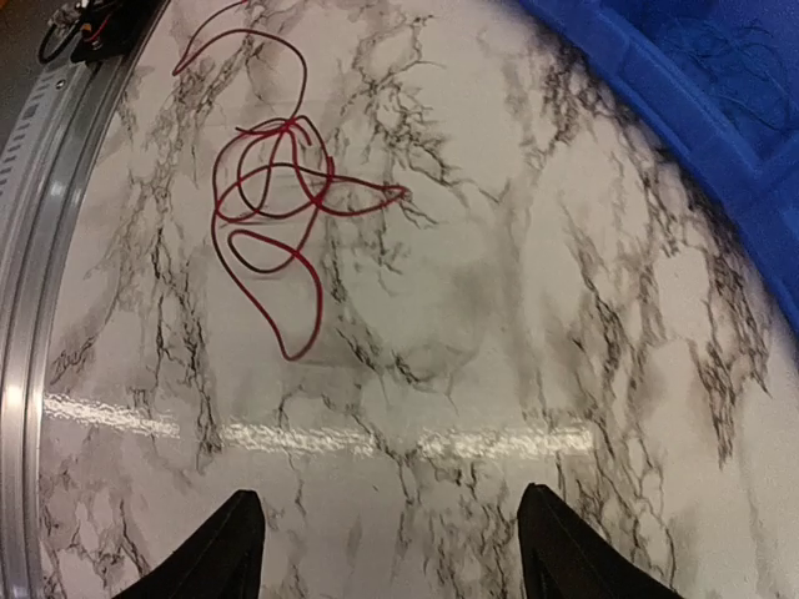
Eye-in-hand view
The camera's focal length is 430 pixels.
Lateral shift needed to align the end effector with the blue bin at (705, 69)? Use a full sentence. Answer: I need to move sideways to line up with the blue bin at (705, 69), and the move is 10.0 inches to the right.
After going 20 inches forward, am I still short of the blue bin at (705, 69)? Answer: No.
